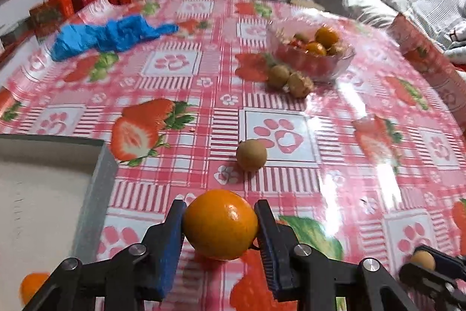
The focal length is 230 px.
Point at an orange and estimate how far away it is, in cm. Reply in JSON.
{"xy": [219, 221], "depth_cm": 9.6}
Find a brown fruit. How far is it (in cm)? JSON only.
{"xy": [252, 155], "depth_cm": 17.8}
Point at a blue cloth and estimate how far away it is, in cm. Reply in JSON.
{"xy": [121, 34], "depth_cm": 32.8}
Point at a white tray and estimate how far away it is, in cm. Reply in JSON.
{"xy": [33, 194], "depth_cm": 16.1}
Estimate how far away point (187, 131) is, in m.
0.218
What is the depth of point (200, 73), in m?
0.278
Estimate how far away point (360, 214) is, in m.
0.166
